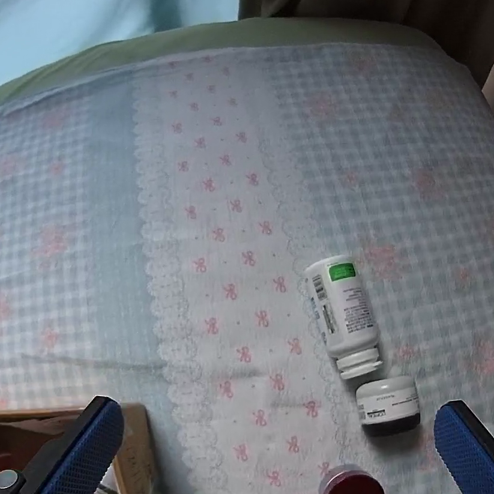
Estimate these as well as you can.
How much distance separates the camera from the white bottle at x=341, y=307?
The depth is 0.308 m.
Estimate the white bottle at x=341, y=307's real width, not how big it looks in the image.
That'd be about 0.046 m.
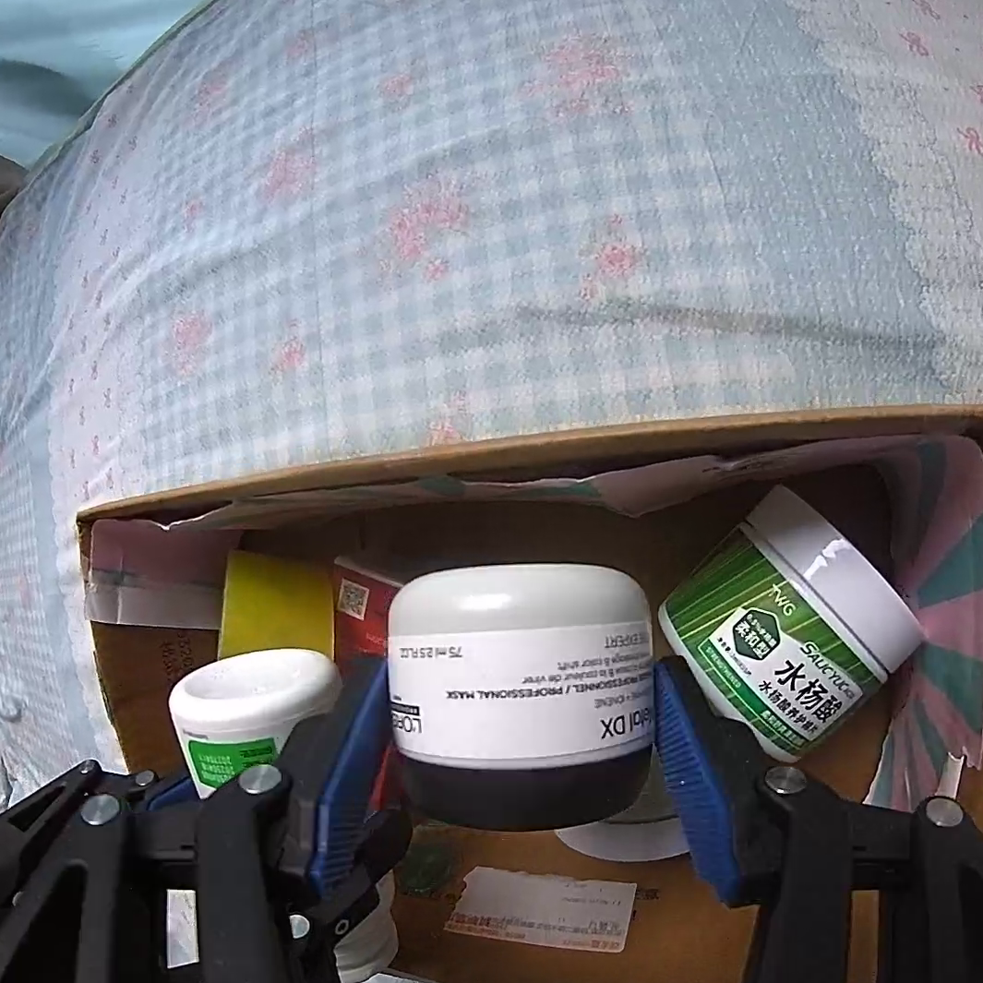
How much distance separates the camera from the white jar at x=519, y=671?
The depth is 0.095 m.
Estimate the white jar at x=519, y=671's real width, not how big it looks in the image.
That'd be about 0.049 m.
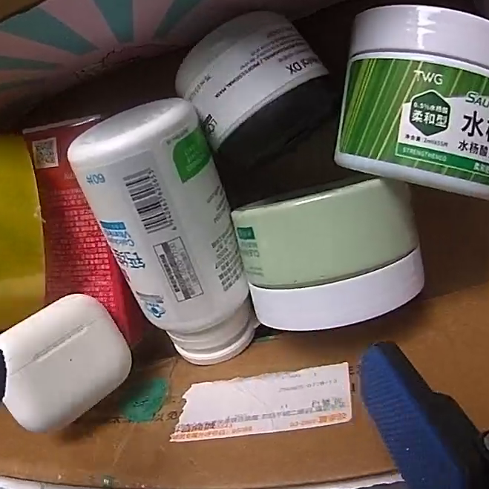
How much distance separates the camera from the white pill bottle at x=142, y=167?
The depth is 0.144 m.
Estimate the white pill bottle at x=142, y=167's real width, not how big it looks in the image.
That'd be about 0.043 m.
